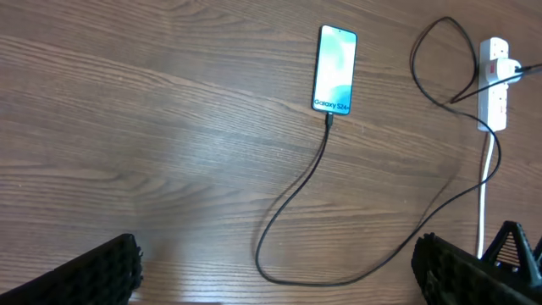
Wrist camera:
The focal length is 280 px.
Give an estimate of the distance between the spot at (258,276) and the spot at (503,68). [mm] Leave out the unit. -> 648
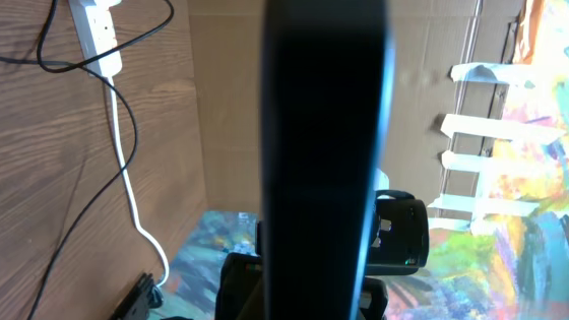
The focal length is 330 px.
Give an estimate of the distance between the spot at (435,25) and the spot at (496,233). [mm] Leave out the unit. -> 678
